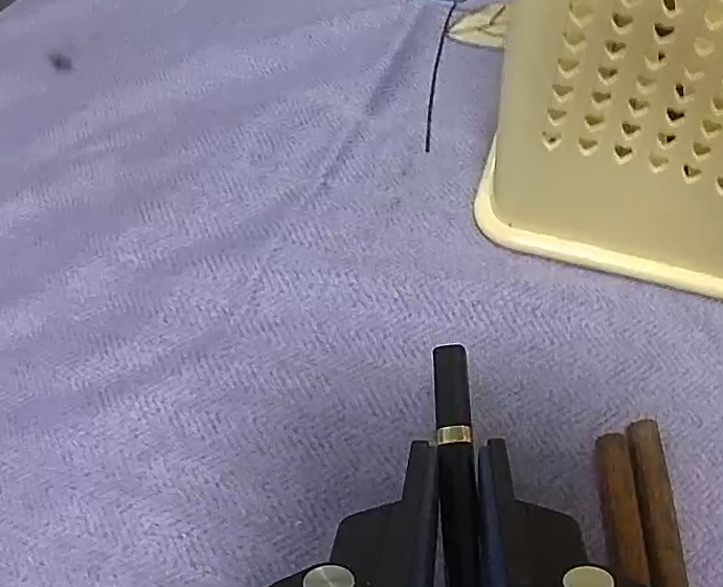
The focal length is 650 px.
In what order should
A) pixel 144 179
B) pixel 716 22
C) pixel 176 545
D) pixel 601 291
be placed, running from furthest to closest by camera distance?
pixel 144 179 > pixel 601 291 > pixel 176 545 > pixel 716 22

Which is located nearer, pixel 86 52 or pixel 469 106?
pixel 469 106

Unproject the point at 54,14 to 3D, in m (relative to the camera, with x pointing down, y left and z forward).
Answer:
(-0.132, 0.152, 0.265)

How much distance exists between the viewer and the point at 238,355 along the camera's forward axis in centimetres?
15.4

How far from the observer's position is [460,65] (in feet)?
0.73

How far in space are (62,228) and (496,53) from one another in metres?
0.17

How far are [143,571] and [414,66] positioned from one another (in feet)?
0.60

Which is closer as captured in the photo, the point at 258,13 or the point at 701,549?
the point at 701,549

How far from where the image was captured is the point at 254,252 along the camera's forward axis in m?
0.17

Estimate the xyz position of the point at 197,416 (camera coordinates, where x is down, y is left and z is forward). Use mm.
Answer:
(28, 39, 144)

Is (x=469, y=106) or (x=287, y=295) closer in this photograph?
(x=287, y=295)

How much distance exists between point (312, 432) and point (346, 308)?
0.04 meters

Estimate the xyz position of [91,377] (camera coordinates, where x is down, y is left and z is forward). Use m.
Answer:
(0.021, 0.068, 0.151)

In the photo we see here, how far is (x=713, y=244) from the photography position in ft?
0.49

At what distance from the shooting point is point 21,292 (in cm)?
16.8

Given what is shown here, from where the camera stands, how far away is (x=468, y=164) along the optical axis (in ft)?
0.63

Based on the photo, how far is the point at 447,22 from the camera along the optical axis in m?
0.24

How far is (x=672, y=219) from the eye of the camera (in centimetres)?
14.9

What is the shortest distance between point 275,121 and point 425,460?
0.14 m

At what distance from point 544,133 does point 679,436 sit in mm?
80

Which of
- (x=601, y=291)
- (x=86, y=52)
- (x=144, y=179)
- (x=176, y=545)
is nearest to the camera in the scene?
(x=176, y=545)

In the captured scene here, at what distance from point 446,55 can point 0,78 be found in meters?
0.19

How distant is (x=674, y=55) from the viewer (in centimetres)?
11.5
